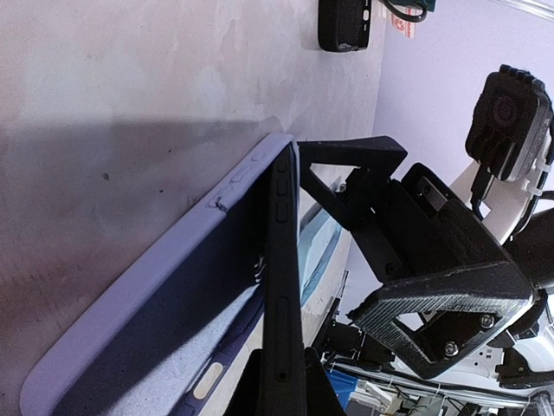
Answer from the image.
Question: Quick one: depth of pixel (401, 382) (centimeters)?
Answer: about 72.0 cm

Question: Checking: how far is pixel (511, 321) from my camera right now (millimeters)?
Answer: about 100 mm

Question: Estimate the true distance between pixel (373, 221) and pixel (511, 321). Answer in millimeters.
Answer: about 108 mm

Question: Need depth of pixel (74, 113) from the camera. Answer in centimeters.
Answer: about 5.0 cm

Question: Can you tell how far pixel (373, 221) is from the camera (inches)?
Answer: about 7.5 in

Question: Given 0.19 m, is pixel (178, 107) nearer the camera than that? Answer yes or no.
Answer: yes

